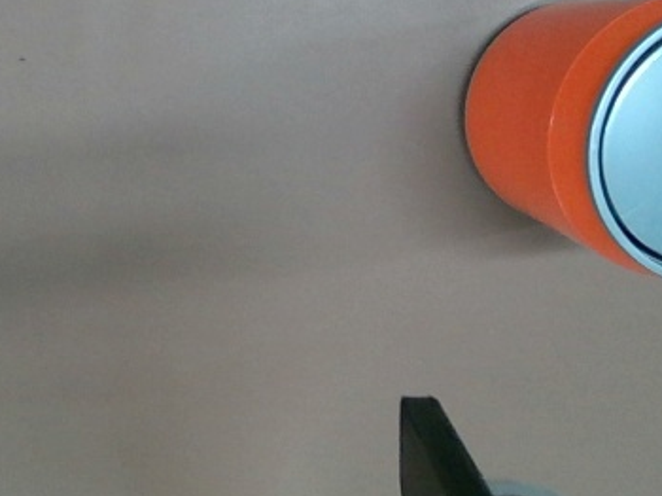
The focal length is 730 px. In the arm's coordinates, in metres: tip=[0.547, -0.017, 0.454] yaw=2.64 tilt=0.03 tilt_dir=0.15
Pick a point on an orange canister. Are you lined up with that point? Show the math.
Orange canister: pixel (659, 125)
Spot straight below the gripper: (226, 145)
Error right in the image ≈ 0.250 m
Error up in the image ≈ 0.035 m
Image right, in the arm's axes = (cos(yaw), sin(yaw)) = (cos(2.64), sin(2.64)) = (-0.877, 0.481)
Image up, in the arm's axes = (-sin(yaw), cos(yaw)) = (-0.481, -0.877)
Move = error right × image right + error up × image up = 0.250 × (-0.877, 0.481) + 0.035 × (-0.481, -0.877) = (-0.236, 0.090) m
Target = tip + move = (0.547, -0.017) + (-0.236, 0.090) = (0.311, 0.073) m
Distance to move = √((-0.236)² + 0.090²) = 0.253 m
Lined up (within 0.02 m)? 0.253 ≥ 0.02, so no
